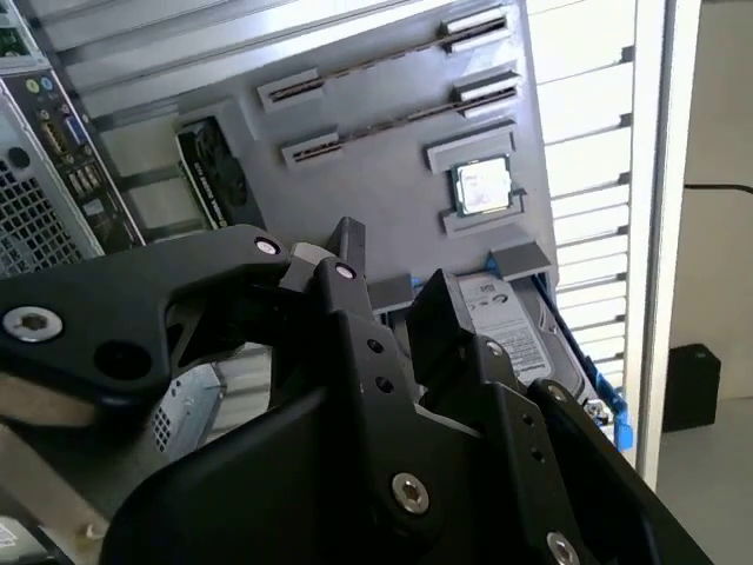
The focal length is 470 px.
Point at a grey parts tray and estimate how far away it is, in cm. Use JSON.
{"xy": [365, 123], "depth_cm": 29.1}
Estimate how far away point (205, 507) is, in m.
0.055
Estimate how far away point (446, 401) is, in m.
0.115
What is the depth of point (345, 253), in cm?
12.6
